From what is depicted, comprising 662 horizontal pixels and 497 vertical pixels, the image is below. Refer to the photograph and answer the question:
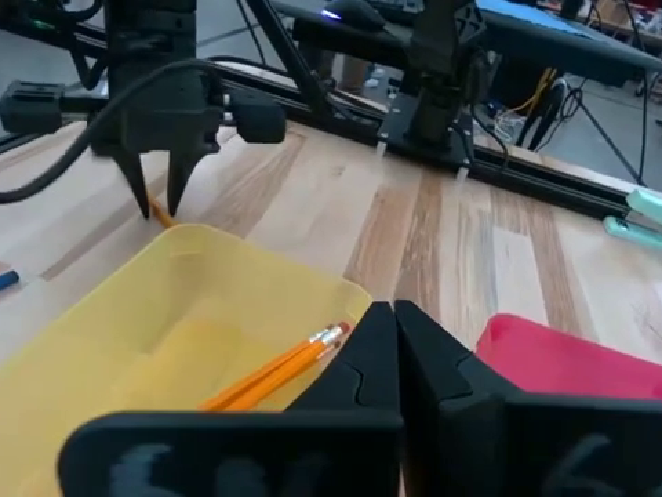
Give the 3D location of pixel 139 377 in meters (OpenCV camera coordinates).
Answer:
(-0.108, 0.073, 0.251)

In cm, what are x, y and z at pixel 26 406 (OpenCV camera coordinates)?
(-13.3, 6.9, 19.5)

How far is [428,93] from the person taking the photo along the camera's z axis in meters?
0.543

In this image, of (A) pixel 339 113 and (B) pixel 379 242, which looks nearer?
(B) pixel 379 242

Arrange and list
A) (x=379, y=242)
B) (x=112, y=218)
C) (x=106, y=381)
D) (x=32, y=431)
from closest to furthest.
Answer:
1. (x=32, y=431)
2. (x=106, y=381)
3. (x=112, y=218)
4. (x=379, y=242)

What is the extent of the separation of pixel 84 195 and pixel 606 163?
144.10 inches

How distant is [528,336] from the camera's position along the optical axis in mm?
260

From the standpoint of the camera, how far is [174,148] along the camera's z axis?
286mm

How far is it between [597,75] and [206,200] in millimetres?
819

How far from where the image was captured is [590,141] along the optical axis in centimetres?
359.4

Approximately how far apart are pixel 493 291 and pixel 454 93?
0.864 feet

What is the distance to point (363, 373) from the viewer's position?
0.226 feet

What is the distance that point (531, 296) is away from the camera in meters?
0.394

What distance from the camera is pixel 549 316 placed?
37.6cm

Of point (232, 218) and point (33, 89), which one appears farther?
point (232, 218)

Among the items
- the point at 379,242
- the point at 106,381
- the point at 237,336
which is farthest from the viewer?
the point at 379,242

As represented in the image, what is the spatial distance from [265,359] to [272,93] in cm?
45.3

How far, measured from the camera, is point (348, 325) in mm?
268

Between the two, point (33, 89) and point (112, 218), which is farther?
point (112, 218)

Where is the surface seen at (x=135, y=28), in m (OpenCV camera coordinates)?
(-0.124, -0.139, 0.283)

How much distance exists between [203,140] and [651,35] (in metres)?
5.789

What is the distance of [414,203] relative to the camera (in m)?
0.486
